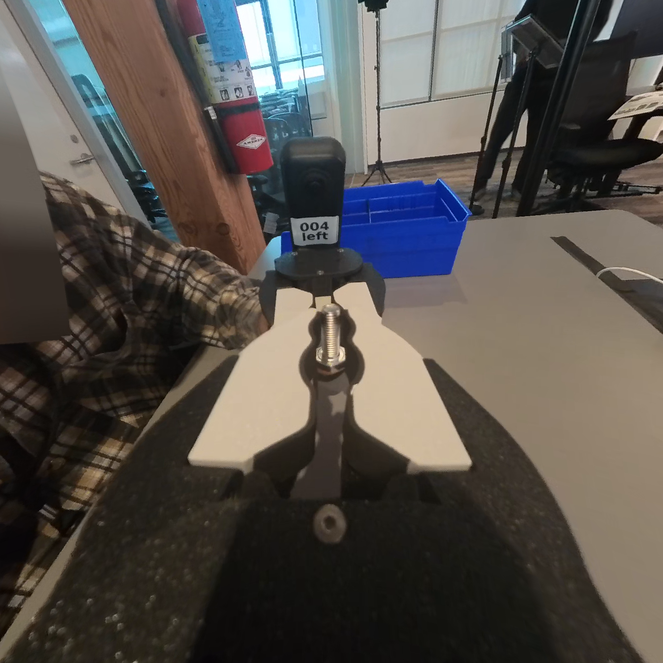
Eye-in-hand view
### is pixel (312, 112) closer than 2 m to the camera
no

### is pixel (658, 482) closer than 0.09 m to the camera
no

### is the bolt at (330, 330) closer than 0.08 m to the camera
no

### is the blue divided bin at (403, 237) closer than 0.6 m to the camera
yes

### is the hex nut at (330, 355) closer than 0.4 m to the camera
yes

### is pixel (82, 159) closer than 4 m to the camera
yes

